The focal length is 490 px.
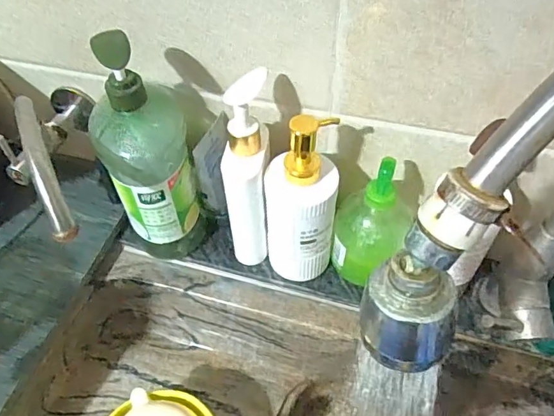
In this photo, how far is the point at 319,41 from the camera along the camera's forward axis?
17.56 inches

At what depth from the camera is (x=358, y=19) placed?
41.9 centimetres

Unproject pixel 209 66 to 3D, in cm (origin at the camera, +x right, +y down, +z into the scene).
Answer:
(-7.0, -14.6, 50.4)

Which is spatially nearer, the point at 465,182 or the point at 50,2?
the point at 465,182

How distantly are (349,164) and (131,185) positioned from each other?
0.235 metres

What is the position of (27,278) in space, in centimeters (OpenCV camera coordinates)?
(-29.4, 8.3, 56.6)

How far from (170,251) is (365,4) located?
36.4 cm

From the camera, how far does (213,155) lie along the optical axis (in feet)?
1.758

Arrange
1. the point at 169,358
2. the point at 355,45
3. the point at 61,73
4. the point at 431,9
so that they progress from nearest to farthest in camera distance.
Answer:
1. the point at 431,9
2. the point at 355,45
3. the point at 61,73
4. the point at 169,358

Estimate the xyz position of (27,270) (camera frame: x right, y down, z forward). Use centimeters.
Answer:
(-29.8, 7.4, 57.3)

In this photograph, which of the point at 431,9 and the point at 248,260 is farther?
the point at 248,260

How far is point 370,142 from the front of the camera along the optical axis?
0.518 m

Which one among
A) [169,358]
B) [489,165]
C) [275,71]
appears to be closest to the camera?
[489,165]

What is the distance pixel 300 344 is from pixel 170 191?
0.828ft

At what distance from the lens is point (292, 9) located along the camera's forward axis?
43.3 centimetres

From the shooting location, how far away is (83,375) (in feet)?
2.059

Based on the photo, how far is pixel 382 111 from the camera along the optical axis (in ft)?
1.584

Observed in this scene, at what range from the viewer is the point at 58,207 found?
1.226ft

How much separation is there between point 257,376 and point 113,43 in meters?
0.426

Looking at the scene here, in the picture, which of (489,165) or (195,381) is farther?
(195,381)

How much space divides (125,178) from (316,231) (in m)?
0.201

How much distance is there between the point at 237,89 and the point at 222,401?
0.394 m

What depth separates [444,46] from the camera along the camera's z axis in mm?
416
